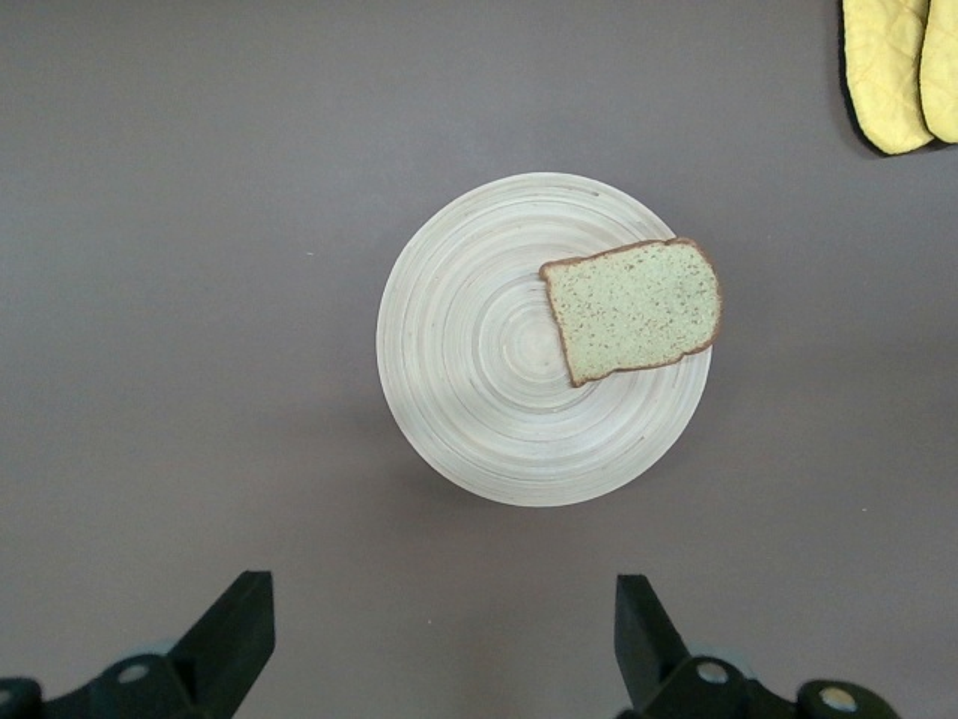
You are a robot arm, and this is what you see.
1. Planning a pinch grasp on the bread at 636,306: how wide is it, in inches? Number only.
5.4
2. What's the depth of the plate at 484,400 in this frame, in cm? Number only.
54.6
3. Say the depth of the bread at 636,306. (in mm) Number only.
499
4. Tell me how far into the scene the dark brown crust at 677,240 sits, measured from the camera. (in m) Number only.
0.477
